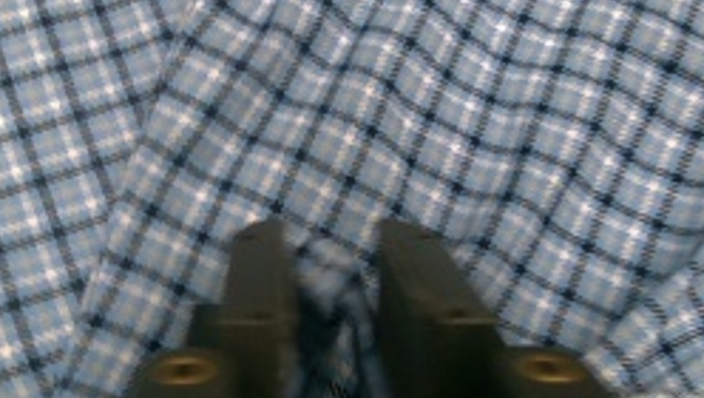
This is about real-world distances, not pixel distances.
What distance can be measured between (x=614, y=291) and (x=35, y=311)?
9.5cm

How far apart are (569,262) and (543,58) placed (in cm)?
4.2

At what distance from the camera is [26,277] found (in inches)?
3.56

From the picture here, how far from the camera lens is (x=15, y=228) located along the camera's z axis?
92 millimetres

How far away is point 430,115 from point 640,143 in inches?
1.56

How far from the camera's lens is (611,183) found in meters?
0.117

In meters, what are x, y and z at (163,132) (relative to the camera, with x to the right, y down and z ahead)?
(-0.031, -0.011, 0.099)

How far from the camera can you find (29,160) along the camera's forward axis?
0.097 metres

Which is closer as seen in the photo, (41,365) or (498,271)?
(41,365)

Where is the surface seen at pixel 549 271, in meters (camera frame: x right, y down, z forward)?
(0.033, 0.012, 0.109)

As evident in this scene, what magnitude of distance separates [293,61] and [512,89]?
0.138 ft

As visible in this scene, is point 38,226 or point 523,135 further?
point 523,135

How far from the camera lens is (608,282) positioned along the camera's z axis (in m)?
0.110

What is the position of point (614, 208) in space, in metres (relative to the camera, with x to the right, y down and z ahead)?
(0.046, 0.002, 0.115)

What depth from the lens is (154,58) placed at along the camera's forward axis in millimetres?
118

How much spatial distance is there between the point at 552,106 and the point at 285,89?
0.050 m

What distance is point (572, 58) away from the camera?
0.418 ft

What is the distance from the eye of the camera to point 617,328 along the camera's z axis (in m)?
0.107

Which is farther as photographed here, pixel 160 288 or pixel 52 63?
pixel 52 63

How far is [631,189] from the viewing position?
0.117 metres

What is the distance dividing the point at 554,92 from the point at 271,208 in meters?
0.060
